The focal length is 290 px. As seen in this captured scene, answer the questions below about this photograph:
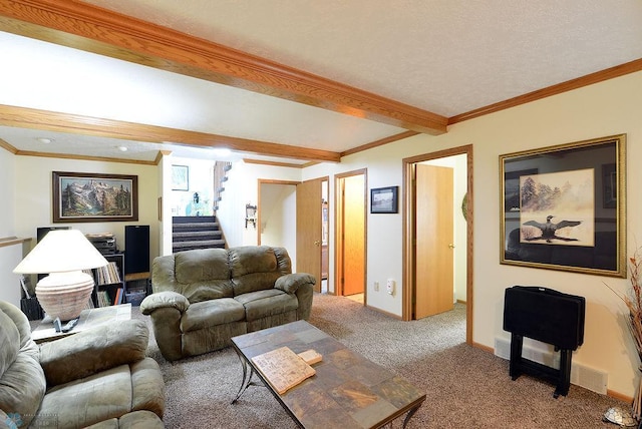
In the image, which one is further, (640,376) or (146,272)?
(146,272)

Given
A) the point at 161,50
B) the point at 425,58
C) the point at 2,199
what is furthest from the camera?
the point at 2,199

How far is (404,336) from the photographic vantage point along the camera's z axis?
3191 mm

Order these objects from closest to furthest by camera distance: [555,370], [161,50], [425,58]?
[161,50] → [425,58] → [555,370]

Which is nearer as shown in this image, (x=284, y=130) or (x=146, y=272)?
(x=284, y=130)

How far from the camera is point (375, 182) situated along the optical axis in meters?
4.11

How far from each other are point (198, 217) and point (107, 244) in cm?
212

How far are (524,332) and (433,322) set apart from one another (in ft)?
4.69

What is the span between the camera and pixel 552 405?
6.61 feet

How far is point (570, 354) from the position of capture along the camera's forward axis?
2.11 m

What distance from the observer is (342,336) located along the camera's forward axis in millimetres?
3172

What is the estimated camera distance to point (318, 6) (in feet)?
4.66

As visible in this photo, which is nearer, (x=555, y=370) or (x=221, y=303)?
(x=555, y=370)

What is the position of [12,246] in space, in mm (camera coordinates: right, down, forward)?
(-4064, 416, 3760)

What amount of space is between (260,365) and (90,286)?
5.43ft

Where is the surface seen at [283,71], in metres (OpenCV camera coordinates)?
(-0.26, -1.00, 2.00)

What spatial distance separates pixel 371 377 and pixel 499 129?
2482mm

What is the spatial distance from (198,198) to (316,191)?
170 inches

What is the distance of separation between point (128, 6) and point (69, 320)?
227 cm

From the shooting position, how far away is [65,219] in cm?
461

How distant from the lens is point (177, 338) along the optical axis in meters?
2.59

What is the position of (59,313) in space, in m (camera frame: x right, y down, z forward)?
(-1.98, 0.75, 2.16)

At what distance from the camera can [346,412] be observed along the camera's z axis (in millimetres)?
1316
